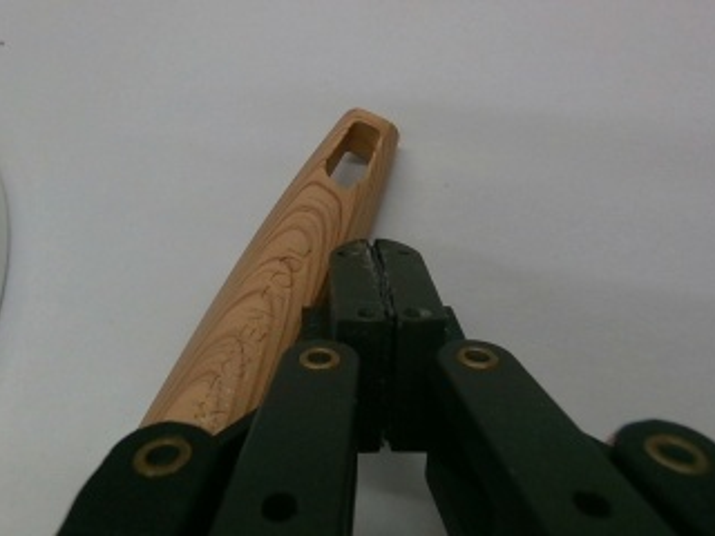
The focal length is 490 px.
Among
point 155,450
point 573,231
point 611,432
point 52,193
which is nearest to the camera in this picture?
point 155,450

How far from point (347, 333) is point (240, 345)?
23 millimetres

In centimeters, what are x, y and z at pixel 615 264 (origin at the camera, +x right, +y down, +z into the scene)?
(5.8, -0.1, 11.1)

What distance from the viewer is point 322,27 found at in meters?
0.161

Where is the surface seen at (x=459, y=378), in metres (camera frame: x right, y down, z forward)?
(0.014, 0.015, 0.067)

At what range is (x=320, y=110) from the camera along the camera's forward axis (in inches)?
5.67

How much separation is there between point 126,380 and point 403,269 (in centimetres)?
7.1

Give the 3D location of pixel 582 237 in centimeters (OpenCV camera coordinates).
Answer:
(5.3, -0.7, 11.5)

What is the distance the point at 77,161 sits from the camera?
0.479 feet

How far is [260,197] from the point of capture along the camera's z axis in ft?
0.433

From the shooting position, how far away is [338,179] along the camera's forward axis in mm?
120

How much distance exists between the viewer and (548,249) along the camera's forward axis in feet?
0.377

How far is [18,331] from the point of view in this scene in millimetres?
121

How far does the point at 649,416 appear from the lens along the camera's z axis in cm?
9.6

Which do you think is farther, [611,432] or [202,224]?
[202,224]

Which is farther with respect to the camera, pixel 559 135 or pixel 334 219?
pixel 559 135

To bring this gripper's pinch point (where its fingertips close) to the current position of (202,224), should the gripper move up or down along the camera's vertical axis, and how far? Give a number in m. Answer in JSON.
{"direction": "up", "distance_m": 0.018}

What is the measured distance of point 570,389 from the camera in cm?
10.0

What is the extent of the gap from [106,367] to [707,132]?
160 mm

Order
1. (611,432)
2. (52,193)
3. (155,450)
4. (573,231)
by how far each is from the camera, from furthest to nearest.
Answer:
(52,193)
(573,231)
(611,432)
(155,450)

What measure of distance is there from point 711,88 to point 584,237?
6.0 centimetres

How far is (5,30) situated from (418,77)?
16.4cm

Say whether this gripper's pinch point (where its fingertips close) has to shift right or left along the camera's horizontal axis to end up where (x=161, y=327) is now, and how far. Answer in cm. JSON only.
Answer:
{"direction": "left", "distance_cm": 5.3}

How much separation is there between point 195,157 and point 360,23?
2.81 inches

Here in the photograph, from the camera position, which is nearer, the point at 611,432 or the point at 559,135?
the point at 611,432

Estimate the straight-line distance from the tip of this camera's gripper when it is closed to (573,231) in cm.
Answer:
4.8

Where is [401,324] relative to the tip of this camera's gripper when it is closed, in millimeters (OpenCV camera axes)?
(1, 2, -39)
